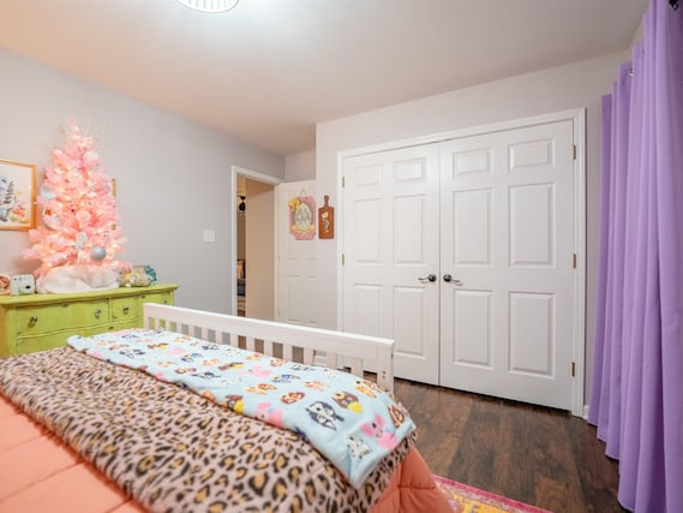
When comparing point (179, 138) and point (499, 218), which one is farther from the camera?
point (179, 138)

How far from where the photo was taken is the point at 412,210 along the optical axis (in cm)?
283

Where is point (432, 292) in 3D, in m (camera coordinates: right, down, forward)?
(0.76, 0.30, 2.75)

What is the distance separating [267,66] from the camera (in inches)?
89.6

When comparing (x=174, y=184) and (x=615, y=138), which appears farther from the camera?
(x=174, y=184)

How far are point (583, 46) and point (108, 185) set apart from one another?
10.8 feet

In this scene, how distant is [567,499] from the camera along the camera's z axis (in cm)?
148

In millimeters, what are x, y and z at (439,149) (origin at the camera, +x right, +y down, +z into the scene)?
(803, -876, 2701)

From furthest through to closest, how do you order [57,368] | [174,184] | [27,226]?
[174,184] > [27,226] > [57,368]

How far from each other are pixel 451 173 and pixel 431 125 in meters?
0.45

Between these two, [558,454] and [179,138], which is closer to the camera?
[558,454]

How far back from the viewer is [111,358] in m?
1.30

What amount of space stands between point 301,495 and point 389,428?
365 millimetres

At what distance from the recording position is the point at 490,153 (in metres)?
2.52

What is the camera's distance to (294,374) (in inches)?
45.9

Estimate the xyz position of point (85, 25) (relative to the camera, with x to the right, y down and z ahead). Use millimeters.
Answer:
(-1464, -1320, 1853)

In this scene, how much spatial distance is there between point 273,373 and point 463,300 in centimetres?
191

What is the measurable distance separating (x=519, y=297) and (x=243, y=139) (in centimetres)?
323

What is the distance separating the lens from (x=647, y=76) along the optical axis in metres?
1.33

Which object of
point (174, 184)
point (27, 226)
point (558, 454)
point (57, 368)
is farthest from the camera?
point (174, 184)

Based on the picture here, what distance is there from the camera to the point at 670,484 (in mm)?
1134

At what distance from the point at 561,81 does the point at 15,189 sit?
3.75 m

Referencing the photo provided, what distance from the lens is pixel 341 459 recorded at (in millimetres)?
744
